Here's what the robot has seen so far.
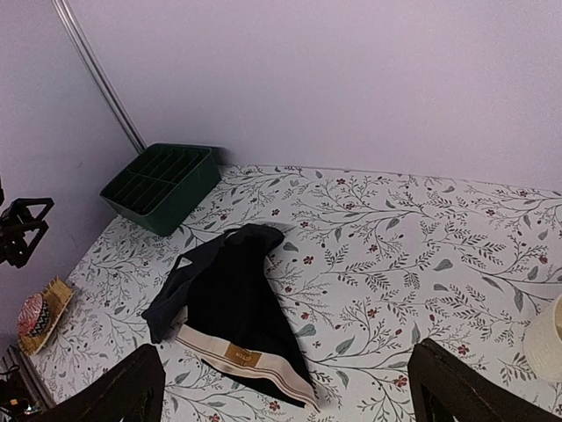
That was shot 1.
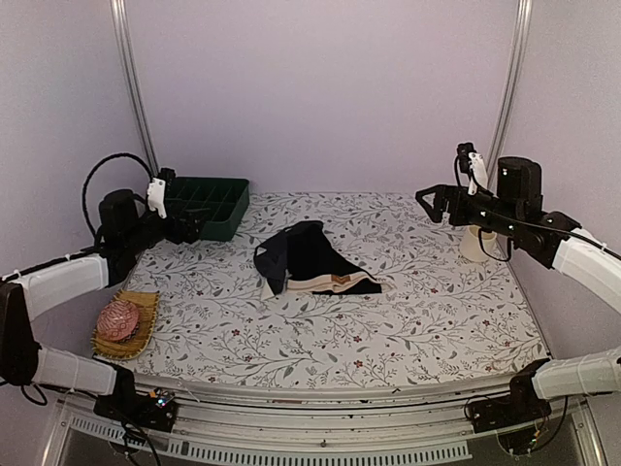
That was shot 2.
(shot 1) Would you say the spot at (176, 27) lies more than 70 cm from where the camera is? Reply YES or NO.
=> NO
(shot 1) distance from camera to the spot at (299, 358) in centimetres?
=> 36.2 cm
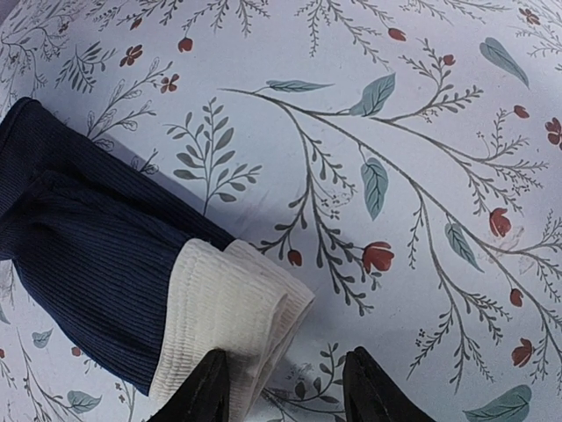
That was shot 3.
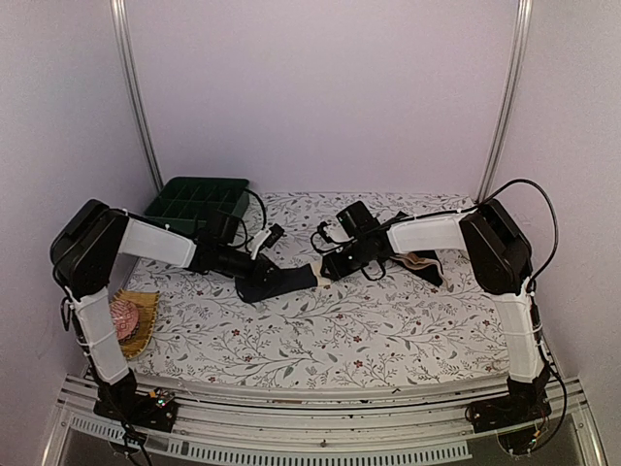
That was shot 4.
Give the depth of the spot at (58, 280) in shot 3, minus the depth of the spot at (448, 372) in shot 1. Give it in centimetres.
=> 3.2 cm
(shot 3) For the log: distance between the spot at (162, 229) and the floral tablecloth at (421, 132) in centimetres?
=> 10.8 cm
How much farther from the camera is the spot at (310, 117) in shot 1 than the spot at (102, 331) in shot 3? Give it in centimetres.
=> 46.4 cm
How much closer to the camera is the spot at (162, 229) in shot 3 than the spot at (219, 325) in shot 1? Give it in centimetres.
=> 31.7 cm
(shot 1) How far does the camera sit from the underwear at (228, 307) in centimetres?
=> 43.2 cm
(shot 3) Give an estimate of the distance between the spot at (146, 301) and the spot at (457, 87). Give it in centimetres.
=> 15.4 cm
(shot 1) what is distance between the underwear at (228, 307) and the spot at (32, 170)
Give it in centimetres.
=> 64.5 cm
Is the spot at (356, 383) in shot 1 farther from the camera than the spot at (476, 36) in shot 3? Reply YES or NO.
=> YES
